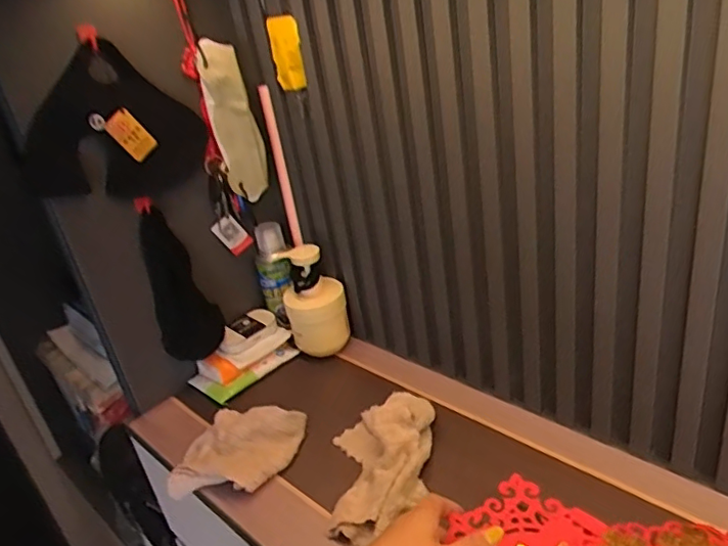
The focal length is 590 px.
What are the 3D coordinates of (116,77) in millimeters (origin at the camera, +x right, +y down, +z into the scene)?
(-247, -195, 591)

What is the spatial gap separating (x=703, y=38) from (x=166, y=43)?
504 mm

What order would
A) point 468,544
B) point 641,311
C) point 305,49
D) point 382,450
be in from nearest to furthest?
point 468,544, point 641,311, point 382,450, point 305,49

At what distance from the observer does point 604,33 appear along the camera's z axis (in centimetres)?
41.7

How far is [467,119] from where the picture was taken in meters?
0.527

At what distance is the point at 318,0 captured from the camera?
1.935ft

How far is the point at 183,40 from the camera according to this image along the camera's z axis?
0.644 meters

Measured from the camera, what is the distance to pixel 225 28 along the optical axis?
2.213 feet

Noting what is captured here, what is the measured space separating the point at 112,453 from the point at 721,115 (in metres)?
0.898

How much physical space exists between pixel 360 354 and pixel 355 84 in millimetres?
347

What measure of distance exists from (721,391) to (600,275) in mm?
128

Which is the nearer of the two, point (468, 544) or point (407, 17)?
point (468, 544)

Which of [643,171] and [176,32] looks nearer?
[643,171]

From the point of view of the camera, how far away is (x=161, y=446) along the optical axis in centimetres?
75.8

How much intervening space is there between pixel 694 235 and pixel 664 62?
0.125 meters

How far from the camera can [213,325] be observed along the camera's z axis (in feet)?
2.465

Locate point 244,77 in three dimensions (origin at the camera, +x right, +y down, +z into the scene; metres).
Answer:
(-0.136, -0.224, 0.679)

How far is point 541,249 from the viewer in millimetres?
529

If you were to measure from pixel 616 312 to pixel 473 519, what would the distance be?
0.212 meters

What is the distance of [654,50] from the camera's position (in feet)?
1.311

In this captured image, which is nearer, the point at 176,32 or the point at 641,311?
the point at 641,311

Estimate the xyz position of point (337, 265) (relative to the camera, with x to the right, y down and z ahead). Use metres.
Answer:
(-0.034, -0.010, 0.768)

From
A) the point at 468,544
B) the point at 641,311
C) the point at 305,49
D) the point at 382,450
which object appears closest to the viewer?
the point at 468,544
